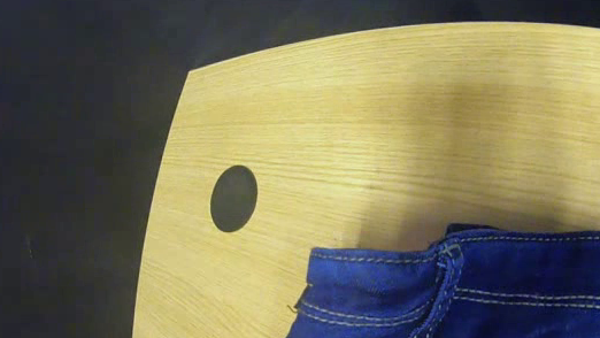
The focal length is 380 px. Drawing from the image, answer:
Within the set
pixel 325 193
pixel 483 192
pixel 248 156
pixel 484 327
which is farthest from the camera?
pixel 248 156

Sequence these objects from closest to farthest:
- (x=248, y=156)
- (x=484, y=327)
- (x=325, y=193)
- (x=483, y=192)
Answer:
(x=484, y=327)
(x=483, y=192)
(x=325, y=193)
(x=248, y=156)

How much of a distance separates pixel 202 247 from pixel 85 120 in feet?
0.590

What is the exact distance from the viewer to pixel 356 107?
0.249 m

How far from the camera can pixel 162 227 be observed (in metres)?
0.362

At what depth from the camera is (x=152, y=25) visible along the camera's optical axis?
0.362m

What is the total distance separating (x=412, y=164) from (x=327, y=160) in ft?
0.201

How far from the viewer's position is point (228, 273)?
0.282 metres

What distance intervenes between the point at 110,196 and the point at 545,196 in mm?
365

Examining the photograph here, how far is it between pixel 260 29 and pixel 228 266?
338 mm

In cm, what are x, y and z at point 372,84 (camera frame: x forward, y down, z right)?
(24.8, -6.7, 4.8)

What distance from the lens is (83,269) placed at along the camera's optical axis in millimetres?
325

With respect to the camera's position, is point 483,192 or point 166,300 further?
point 166,300

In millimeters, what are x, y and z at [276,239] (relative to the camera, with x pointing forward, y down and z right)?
(261, 55, -16)

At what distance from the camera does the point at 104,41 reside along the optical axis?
0.318 meters

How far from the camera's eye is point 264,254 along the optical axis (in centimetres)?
26.3

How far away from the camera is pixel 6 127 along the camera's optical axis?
0.807 ft

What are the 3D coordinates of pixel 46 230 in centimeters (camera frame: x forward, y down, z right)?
(28.8, 4.6, -23.1)

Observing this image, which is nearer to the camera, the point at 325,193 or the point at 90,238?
the point at 325,193

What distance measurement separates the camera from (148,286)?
1.146ft

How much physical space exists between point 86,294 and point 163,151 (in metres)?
0.194

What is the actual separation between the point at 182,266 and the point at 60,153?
168 millimetres
